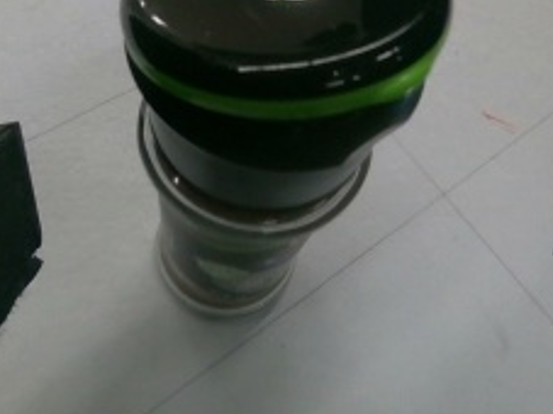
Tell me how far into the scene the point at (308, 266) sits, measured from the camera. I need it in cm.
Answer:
16.9 centimetres
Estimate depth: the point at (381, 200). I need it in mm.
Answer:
181 millimetres
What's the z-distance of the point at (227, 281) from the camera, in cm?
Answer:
12.3 centimetres
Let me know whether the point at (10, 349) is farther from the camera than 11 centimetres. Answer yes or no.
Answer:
yes
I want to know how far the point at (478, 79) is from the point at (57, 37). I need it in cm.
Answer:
16.0 centimetres
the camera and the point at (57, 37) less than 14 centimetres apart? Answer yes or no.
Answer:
no
